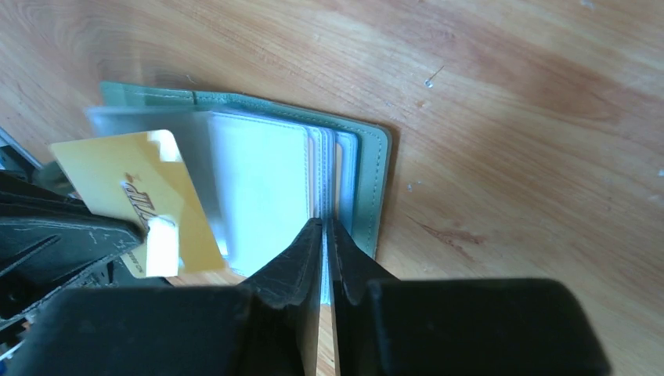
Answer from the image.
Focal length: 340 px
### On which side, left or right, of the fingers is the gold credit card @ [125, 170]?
left

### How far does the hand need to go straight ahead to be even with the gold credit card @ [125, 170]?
2.2 centimeters

